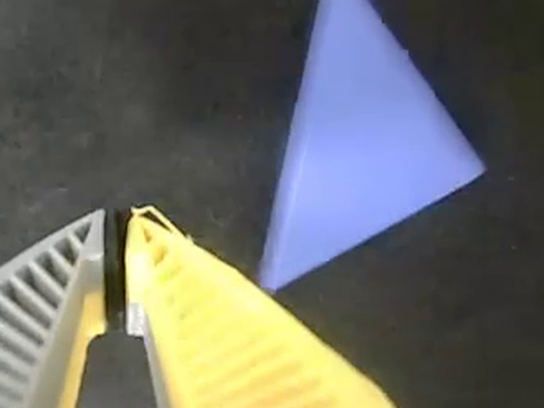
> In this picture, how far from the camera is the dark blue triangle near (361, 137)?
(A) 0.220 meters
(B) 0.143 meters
(B)
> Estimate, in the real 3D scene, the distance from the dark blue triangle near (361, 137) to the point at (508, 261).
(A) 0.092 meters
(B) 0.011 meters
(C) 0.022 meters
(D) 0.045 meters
(D)
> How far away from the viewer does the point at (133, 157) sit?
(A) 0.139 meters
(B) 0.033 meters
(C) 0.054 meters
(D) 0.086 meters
(A)
